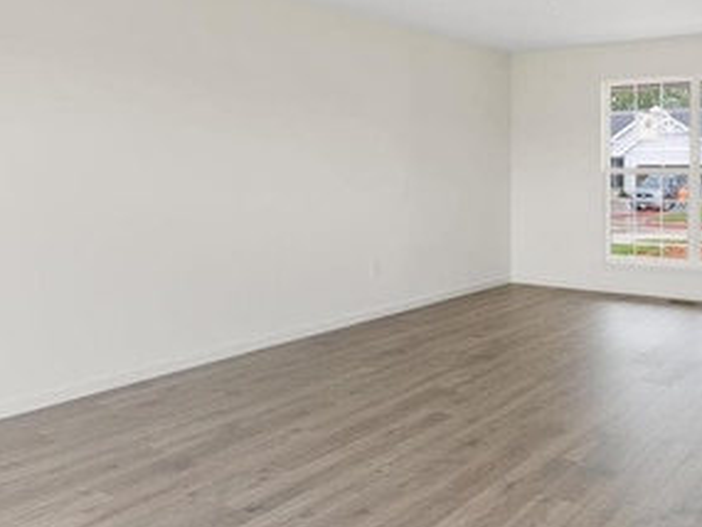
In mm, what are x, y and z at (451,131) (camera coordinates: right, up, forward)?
(976, 1269, 6751)

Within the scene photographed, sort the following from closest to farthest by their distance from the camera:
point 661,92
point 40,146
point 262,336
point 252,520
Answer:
1. point 252,520
2. point 40,146
3. point 262,336
4. point 661,92

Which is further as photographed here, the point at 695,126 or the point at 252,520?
the point at 695,126

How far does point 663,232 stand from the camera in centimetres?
665

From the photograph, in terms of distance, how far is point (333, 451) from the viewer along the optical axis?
11.3 ft

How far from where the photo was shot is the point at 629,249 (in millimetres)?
6877

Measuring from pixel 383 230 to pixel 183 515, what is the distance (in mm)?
3554

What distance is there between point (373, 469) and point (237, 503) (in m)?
0.55

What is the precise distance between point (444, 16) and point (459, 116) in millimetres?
1381

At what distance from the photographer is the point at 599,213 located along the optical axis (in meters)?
6.89

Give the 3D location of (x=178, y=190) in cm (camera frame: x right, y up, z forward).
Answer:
(-105, 49, 485)

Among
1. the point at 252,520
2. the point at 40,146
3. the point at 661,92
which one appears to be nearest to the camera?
the point at 252,520

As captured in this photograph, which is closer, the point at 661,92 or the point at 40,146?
the point at 40,146

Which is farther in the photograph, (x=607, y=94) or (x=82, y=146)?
(x=607, y=94)

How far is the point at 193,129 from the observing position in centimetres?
486

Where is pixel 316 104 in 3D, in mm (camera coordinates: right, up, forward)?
(-244, 1231, 5564)

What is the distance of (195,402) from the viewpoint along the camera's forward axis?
4302 mm

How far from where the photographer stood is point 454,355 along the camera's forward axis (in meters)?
4.94

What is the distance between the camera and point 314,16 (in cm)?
546

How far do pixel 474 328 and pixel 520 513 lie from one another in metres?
3.01

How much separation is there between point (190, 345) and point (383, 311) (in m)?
1.79

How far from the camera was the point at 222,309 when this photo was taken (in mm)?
5184

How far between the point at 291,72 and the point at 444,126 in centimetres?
184
